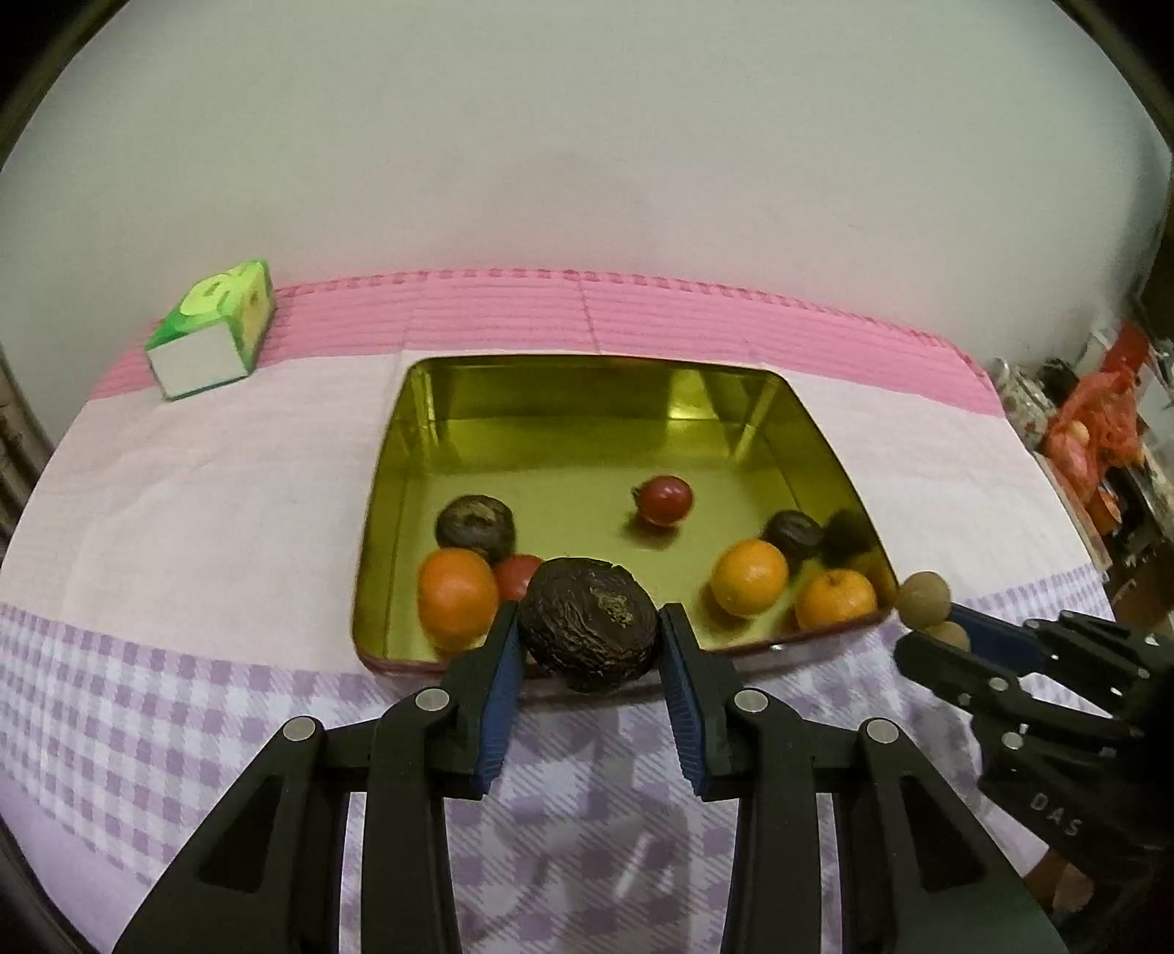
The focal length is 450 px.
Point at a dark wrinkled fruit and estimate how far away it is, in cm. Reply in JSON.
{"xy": [585, 617], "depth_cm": 10.4}
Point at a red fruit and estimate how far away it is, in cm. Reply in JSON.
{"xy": [666, 498], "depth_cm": 22.7}
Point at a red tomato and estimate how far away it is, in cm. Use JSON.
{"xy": [515, 571], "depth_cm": 18.5}
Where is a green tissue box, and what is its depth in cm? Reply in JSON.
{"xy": [218, 319], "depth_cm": 24.2}
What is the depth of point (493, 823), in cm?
14.1
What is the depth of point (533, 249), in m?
0.420
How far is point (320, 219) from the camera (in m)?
0.343
